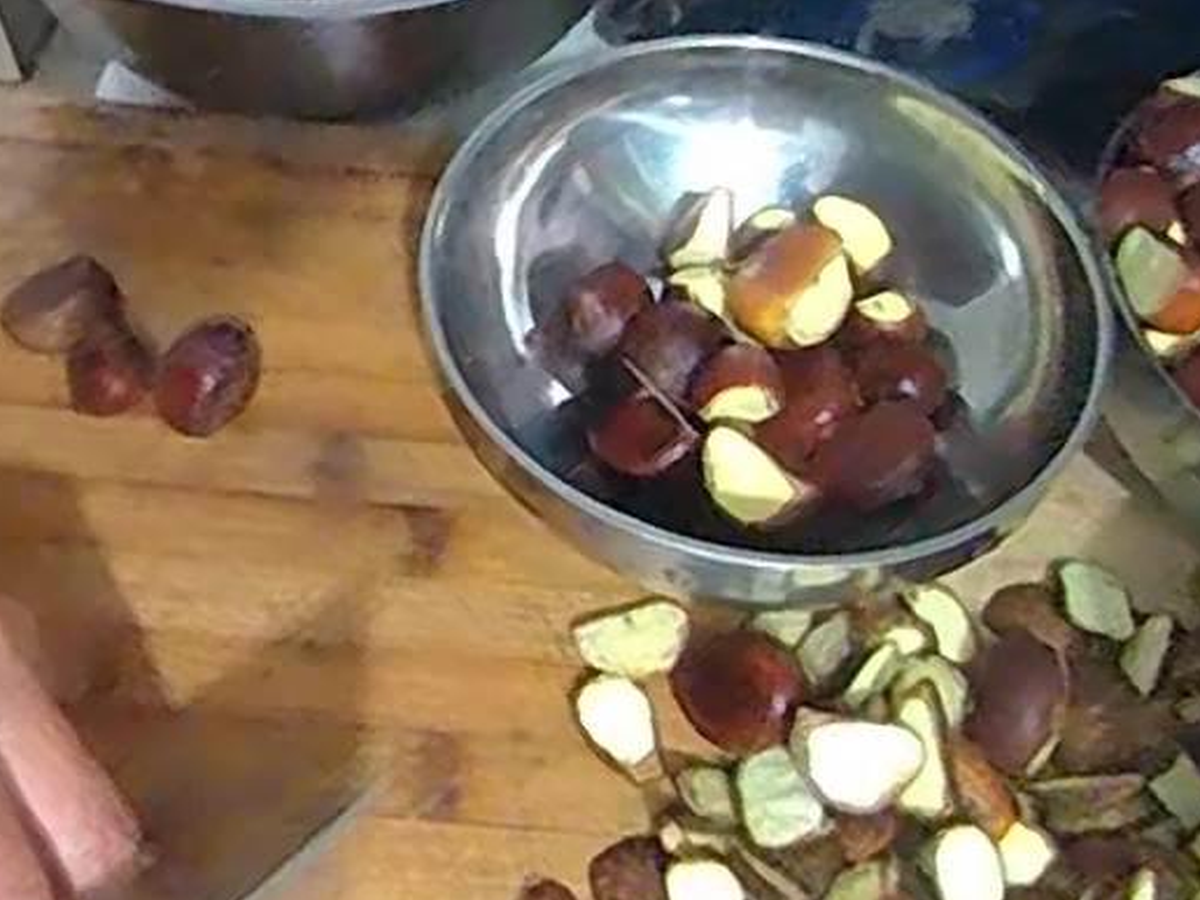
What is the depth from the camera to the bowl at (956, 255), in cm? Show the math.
Edge pixels: (418, 313), (1114, 313)
Real size across the line of sight ≈ 17.1 cm
Size in the image = 1114 - 418 = 696 px
Focal length ≈ 1320 px
Depth = focal length * real size / size in the image = 1320 * 17.1 / 696 = 32.4 cm
